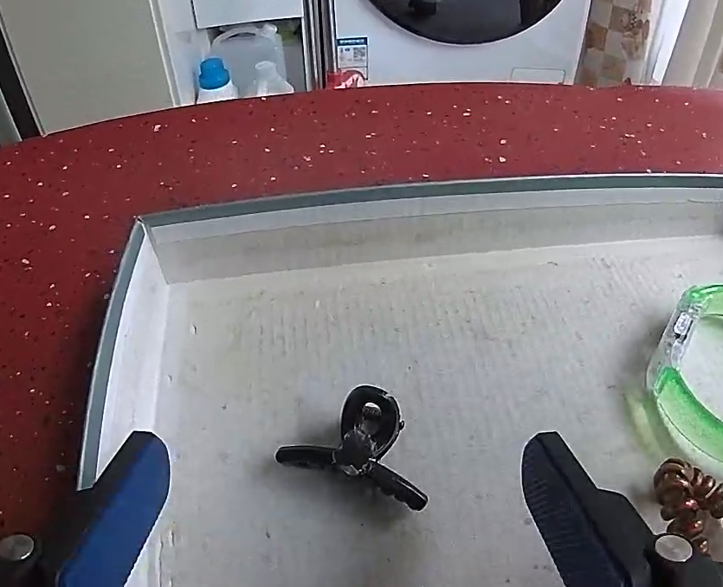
Q: How far away from the viewer does the shallow white tray located at [145, 327] sit in mm? Digits only.
A: 174
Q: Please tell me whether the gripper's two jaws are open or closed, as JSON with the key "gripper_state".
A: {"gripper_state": "open"}
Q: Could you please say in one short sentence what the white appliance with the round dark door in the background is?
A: It appears to be a front-loading washing machine or dryer.
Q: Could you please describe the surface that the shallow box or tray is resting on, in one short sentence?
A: It is resting on a dark red countertop with light speckles.
